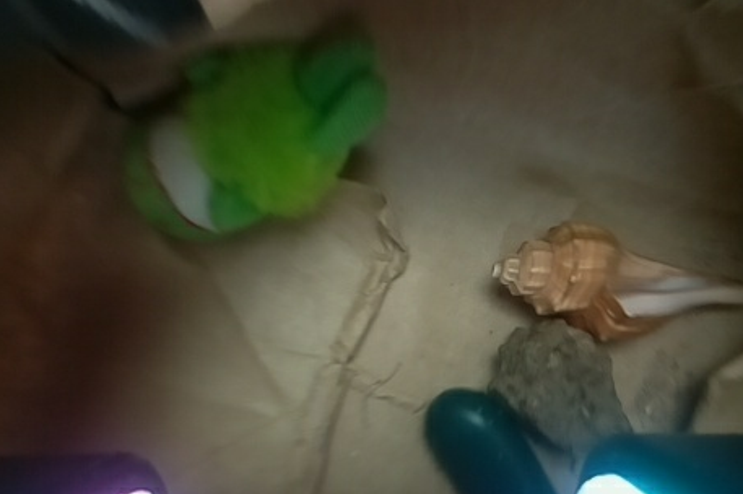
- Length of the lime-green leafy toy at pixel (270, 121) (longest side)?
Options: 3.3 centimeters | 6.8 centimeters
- 6.8 centimeters
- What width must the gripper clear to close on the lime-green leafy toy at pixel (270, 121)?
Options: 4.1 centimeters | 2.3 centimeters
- 4.1 centimeters
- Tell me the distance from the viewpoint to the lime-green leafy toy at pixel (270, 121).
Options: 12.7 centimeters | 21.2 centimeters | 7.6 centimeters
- 12.7 centimeters
